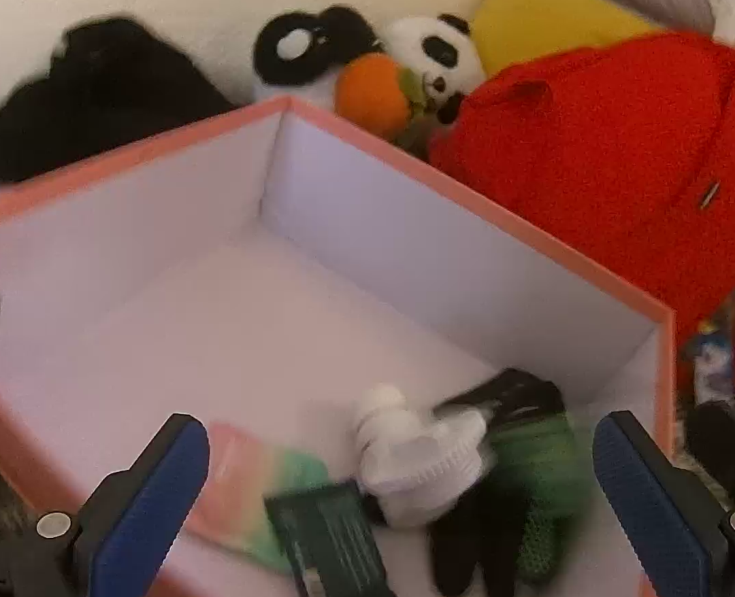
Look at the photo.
Weighing the spot at (603, 208) against the spot at (477, 9) for camera distance, the nearer is the spot at (603, 208).
The spot at (116, 502) lies at a distance from the spot at (647, 551) of about 106 millimeters.
Seen from the camera, the spot at (631, 335) lies at a depth of 321 millimeters.
For the spot at (418, 456) versus the spot at (647, 551), the deeper object is the spot at (418, 456).
Measured from the camera, the spot at (116, 502) is 72 millimeters away.
Measured from the camera, the spot at (543, 466) is 254 millimeters away.
The distance of the spot at (603, 208) from the spot at (631, 335) is about 122 millimeters.
